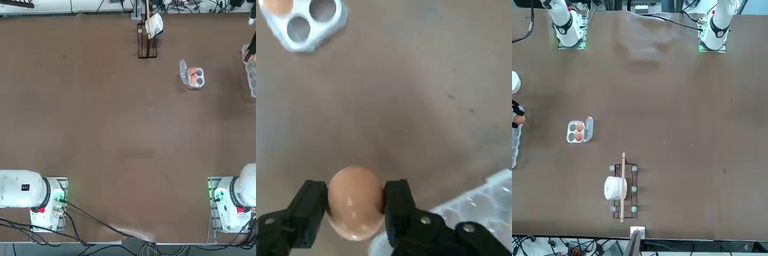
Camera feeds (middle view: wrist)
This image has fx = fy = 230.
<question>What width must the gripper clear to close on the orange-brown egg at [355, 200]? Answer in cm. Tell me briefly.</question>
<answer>In reality, the orange-brown egg at [355, 200] is 3.0 cm wide.</answer>
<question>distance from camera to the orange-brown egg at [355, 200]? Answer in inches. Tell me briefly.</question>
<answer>Relative to the camera, the orange-brown egg at [355, 200] sits at a depth of 4.9 in.</answer>
